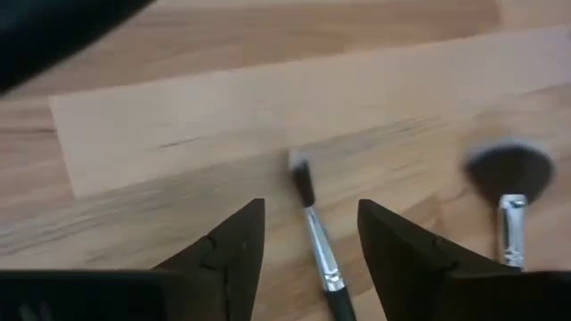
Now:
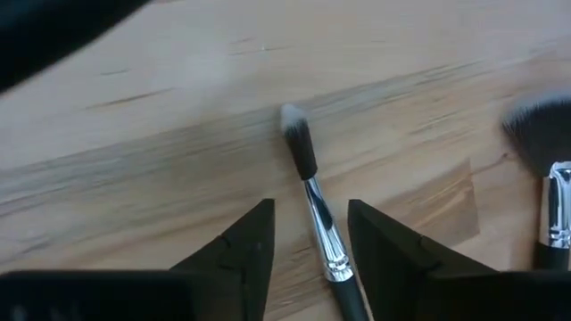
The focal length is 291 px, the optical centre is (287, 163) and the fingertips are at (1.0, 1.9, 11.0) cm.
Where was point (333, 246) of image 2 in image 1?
[328, 261]
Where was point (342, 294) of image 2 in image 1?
[335, 303]
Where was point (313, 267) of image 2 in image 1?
[311, 280]
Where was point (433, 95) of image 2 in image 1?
[407, 141]
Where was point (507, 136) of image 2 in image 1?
[466, 174]
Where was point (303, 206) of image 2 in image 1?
[303, 229]
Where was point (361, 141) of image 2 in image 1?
[350, 177]
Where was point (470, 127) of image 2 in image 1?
[437, 166]
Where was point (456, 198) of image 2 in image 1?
[429, 223]
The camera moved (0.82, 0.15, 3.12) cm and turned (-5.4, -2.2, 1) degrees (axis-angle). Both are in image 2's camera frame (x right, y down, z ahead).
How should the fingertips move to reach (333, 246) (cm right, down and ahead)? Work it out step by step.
Match in image 1: (328, 261)
Lens distortion: small
With the camera's turn undone = (328, 261) rotated by (5.4, 2.2, -1) degrees = (340, 231)
Disparity in y = 231 - 246 = -15 px
Pixels from centre = 231 - 163 = 68 px
Depth = (focal length · move down - pixels from centre · move ahead) / disparity = (291 · 0.15 - 68 · 3.12) / (-15) = (43.65 - 212.16) / (-15) = -168.51 / (-15) = 11.2 cm
Right of the camera = (x - centre x) · depth / focal length = (333 - 287) · 11.2 / 291 = 1.8 cm
Down from the camera = (y - centre y) · depth / focal length = (246 - 163) · 11.2 / 291 = 3.2 cm
From the fingertips = (right, down, depth) - fingertips = (1.8, 3.2, 11.2) - (1.0, 1.9, 11.0) = (0.8, 1.3, 0.2) cm
Would the fingertips close on that exact spot? maybe
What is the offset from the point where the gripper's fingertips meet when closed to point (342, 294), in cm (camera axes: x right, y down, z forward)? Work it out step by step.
Match in image 1: (335, 303)
Lens distortion: small
With the camera's turn undone = (335, 303) rotated by (5.4, 2.2, -1) degrees = (347, 271)
Disparity in y = 271 - 294 = -23 px
Pixels from centre = 271 - 163 = 108 px
Depth = (focal length · move down - pixels from centre · move ahead) / disparity = (291 · 0.15 - 108 · 3.12) / (-23) = (43.65 - 336.96) / (-23) = -293.31 / (-23) = 12.8 cm
Right of the camera = (x - centre x) · depth / focal length = (342 - 287) · 12.8 / 291 = 2.4 cm
Down from the camera = (y - centre y) · depth / focal length = (294 - 163) · 12.8 / 291 = 5.8 cm
From the fingertips = (right, down, depth) - fingertips = (2.4, 5.8, 12.8) - (1.0, 1.9, 11.0) = (1.4, 3.9, 1.8) cm
Would the fingertips close on that exact spot? no
